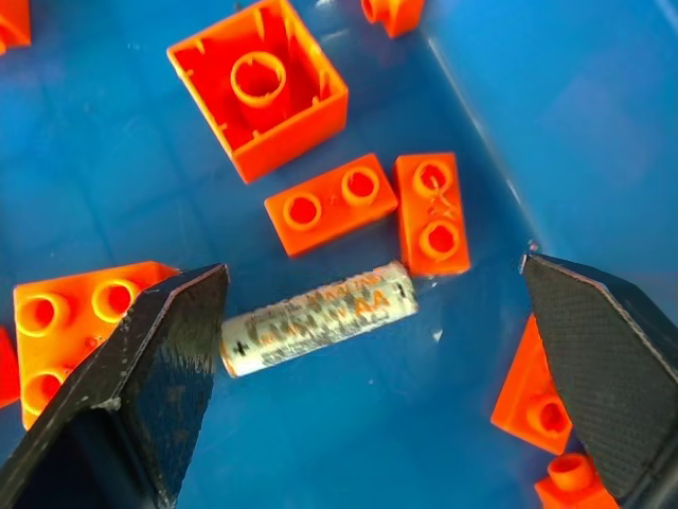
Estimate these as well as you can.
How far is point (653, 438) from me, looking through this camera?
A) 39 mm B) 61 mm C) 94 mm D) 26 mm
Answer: B) 61 mm
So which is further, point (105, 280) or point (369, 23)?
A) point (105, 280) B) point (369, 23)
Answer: B) point (369, 23)
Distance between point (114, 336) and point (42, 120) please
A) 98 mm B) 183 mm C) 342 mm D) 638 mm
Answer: A) 98 mm
